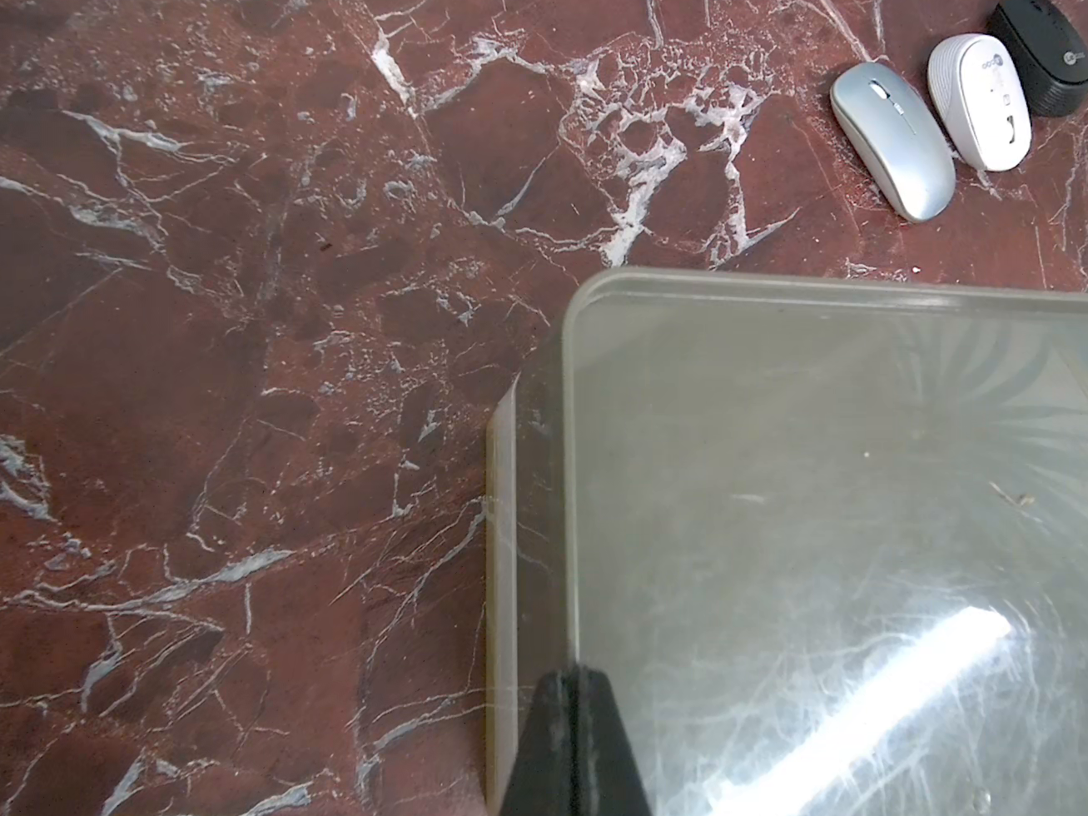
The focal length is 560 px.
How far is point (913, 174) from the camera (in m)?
0.377
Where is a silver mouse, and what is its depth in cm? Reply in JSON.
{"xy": [891, 128], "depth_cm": 37.6}
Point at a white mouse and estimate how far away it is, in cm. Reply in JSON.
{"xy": [975, 87], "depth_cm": 39.3}
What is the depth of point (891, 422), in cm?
14.6
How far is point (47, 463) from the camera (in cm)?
26.5
